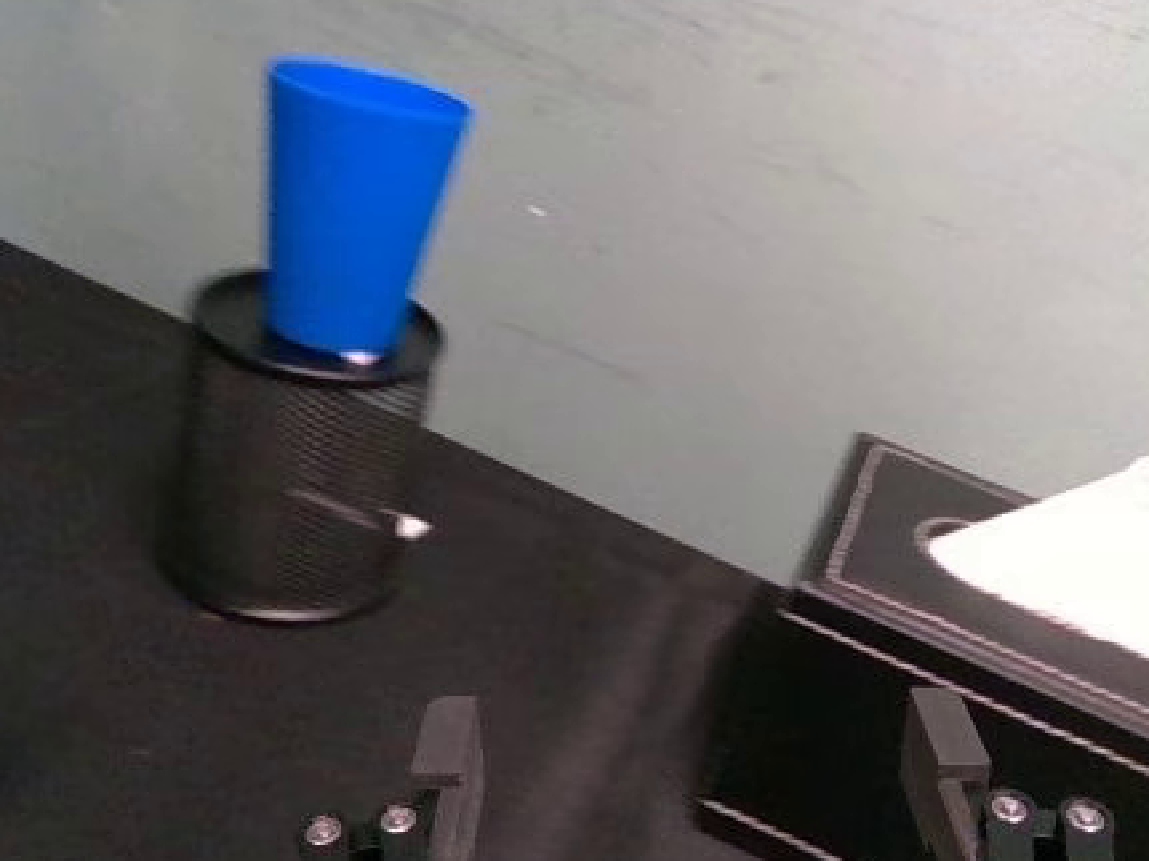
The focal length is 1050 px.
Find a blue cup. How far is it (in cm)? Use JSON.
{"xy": [361, 139], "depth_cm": 30.1}
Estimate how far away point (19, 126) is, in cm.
91.7
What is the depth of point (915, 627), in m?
0.287
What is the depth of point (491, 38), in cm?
72.2
